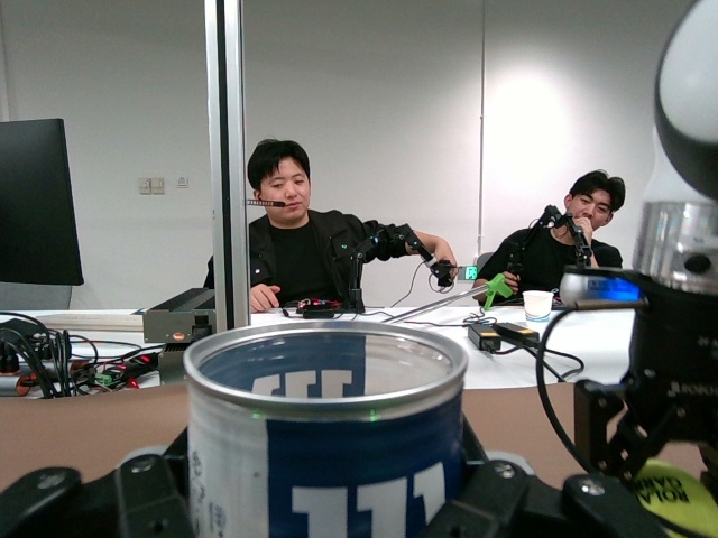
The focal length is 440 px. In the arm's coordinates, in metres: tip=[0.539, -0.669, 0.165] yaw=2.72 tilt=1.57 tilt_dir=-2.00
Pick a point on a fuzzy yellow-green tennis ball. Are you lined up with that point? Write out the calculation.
Fuzzy yellow-green tennis ball: pixel (666, 490)
Where the gripper would land if it went straight down: below the picture
Offset right in the picture ~ 0.193 m
Offset up in the picture ~ 0.086 m
Picture right, in the arm's axes = (cos(yaw), sin(yaw)) = (cos(2.72), sin(2.72)) = (-0.912, 0.409)
Picture up, in the arm's axes = (-sin(yaw), cos(yaw)) = (-0.409, -0.912)
Move = offset right * picture right + offset up * picture up = 0.193 * (-0.912, 0.409) + 0.086 * (-0.409, -0.912) = (-0.211, 0.001) m
Goal = tip + move = (0.539, -0.669) + (-0.211, 0.001) = (0.328, -0.668) m
Distance to move = sqrt((-0.211)**2 + 0.001**2) = 0.211 m
Lined up (within 0.02 m)? 0.211 >= 0.02, so no
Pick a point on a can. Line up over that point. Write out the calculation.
Can: pixel (325, 428)
Where the gripper would land if it went straight down: below the picture
Offset right in the picture ~ 0.002 m
Offset up in the picture ~ -0.070 m (measured in the arm's xy plane; from this camera angle, the point appears above the landing spot)
Picture right, in the arm's axes = (cos(yaw), sin(yaw)) = (cos(2.72), sin(2.72)) = (-0.912, 0.409)
Picture up, in the arm's axes = (-sin(yaw), cos(yaw)) = (-0.409, -0.912)
Move = offset right * picture right + offset up * picture up = 0.002 * (-0.912, 0.409) + (-0.070) * (-0.409, -0.912) = (0.027, 0.065) m
Goal = tip + move = (0.539, -0.669) + (0.027, 0.065) = (0.566, -0.604) m
Distance to move = sqrt(0.027**2 + 0.065**2) = 0.070 m
Lined up before moving (within 0.02 m)? 0.070 >= 0.02, so no
